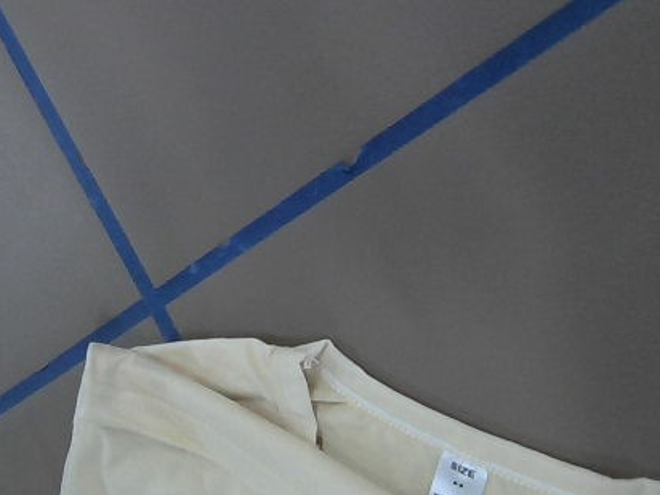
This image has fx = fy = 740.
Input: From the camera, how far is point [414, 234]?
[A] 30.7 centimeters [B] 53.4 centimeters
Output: [A] 30.7 centimeters
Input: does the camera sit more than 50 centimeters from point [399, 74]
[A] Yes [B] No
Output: [B] No
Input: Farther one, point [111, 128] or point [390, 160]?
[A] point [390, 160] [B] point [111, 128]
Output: [B] point [111, 128]
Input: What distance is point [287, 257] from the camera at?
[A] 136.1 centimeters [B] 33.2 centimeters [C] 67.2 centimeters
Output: [B] 33.2 centimeters
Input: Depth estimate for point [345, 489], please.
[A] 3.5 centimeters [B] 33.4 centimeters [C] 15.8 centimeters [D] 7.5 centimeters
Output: [B] 33.4 centimeters
